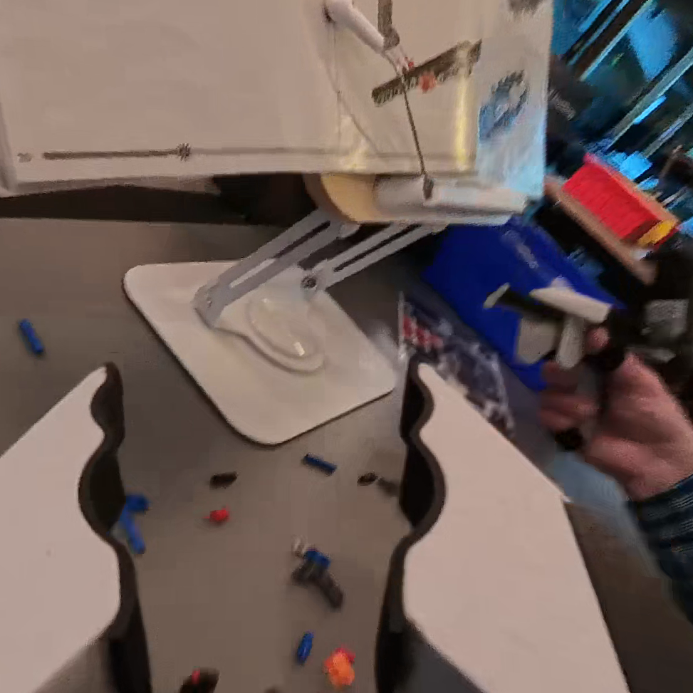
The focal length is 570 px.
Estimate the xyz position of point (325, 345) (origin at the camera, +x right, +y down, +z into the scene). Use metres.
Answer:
(-0.024, 0.004, 0.504)

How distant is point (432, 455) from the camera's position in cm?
10.1

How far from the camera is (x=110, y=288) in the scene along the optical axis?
0.384 m

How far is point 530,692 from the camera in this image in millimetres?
62

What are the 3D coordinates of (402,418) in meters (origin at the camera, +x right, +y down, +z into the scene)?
(0.011, 0.017, 0.131)

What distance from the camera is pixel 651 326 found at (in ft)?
1.722

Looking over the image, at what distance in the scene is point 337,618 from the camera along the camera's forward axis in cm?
30.3

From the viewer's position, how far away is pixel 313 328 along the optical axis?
0.512 metres

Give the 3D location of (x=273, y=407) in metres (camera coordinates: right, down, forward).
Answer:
(-0.055, 0.045, 0.395)

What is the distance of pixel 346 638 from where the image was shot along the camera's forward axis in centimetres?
29.6

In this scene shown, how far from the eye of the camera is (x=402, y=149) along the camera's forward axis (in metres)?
0.283

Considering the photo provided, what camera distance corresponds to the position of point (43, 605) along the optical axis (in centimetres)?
6.4
